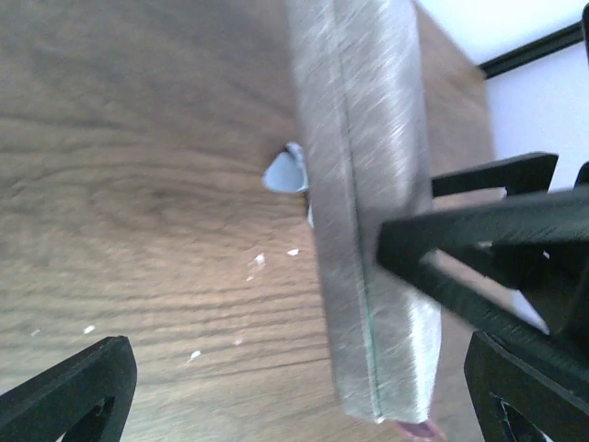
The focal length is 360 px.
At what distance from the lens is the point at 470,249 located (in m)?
0.168

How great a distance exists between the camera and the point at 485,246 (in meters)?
0.170

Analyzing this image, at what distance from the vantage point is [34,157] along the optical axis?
0.632ft

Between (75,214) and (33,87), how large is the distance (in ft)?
0.239

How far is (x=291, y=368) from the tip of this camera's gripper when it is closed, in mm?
215

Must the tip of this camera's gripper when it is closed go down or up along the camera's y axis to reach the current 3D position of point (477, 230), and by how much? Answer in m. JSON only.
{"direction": "up", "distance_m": 0.033}

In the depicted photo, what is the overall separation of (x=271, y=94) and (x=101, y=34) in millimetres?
140

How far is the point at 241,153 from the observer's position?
0.291 metres

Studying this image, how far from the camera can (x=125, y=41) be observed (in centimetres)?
23.7

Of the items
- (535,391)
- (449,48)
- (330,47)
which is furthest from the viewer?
(449,48)

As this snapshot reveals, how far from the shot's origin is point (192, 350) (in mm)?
238

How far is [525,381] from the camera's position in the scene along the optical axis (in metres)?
0.071

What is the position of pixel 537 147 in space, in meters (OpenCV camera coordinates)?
(0.491, -0.157, 0.734)

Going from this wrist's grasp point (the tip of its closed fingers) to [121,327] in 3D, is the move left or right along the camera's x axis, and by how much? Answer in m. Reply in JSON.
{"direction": "left", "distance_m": 0.105}

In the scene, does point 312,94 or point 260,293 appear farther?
point 260,293

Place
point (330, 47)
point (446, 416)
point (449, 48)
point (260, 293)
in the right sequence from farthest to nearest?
point (449, 48) → point (446, 416) → point (260, 293) → point (330, 47)

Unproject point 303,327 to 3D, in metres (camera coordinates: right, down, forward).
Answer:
(0.004, 0.088, 0.309)

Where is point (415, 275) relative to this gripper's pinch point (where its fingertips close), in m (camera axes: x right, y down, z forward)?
(0.035, -0.019, 0.015)

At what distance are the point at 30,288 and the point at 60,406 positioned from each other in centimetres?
14.8

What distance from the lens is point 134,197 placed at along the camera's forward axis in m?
0.227

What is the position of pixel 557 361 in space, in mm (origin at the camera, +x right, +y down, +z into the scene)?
(72, 38, 100)

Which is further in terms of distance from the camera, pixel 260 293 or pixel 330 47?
pixel 260 293

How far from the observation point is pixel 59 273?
0.192 metres

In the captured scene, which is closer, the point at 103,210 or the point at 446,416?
the point at 103,210

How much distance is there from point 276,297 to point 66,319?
14.8 centimetres

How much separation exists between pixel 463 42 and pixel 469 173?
728 millimetres

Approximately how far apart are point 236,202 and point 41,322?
0.146 metres
